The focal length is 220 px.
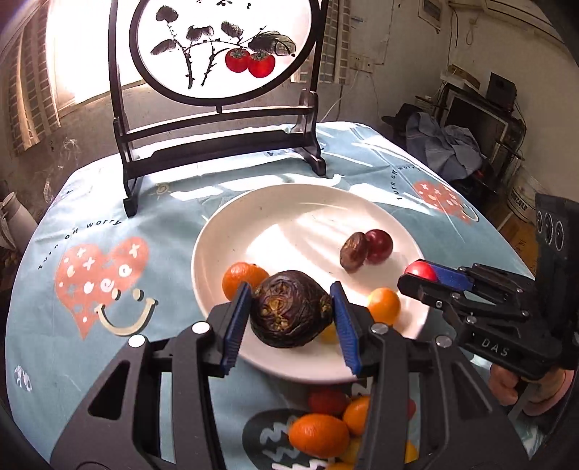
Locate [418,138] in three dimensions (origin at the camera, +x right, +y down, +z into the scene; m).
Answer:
(0.640, -0.454, 0.906)

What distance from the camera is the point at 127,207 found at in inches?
10.96

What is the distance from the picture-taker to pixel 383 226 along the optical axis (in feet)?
0.927

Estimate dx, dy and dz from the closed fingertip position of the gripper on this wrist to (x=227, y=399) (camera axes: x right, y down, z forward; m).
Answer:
(-0.051, 0.106, 0.008)

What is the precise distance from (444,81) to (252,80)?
4.732 ft

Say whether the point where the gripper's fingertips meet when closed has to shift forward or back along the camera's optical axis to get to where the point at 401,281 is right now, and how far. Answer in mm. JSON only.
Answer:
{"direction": "forward", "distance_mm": 22}

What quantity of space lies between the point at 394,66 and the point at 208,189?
4.324 ft

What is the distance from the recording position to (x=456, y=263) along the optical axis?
0.253 meters

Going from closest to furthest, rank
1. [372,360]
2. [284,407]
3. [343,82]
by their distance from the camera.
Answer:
[372,360] → [284,407] → [343,82]

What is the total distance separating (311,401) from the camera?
13.2cm

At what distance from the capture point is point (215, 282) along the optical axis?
0.203m

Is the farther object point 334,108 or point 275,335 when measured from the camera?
point 334,108

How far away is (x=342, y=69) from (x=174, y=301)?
997 mm

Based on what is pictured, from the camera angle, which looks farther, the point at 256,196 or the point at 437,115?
the point at 437,115

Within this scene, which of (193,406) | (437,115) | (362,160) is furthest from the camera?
(437,115)

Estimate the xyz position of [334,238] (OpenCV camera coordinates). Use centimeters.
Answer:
(5.8, 1.1, 27.9)

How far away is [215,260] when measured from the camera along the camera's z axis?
0.223 meters

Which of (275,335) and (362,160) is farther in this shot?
(362,160)

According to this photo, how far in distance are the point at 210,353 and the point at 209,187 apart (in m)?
0.301

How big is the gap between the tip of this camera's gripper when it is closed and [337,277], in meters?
0.119

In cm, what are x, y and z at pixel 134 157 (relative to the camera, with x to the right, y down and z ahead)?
(-27.7, -12.8, 31.3)

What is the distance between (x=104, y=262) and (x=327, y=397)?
0.942ft

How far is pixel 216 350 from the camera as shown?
0.070 m

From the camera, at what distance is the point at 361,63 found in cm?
89.4

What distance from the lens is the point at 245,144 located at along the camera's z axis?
0.380m

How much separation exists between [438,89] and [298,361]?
1755 mm

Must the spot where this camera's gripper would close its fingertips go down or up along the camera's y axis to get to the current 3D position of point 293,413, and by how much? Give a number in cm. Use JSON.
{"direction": "down", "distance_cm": 11.6}
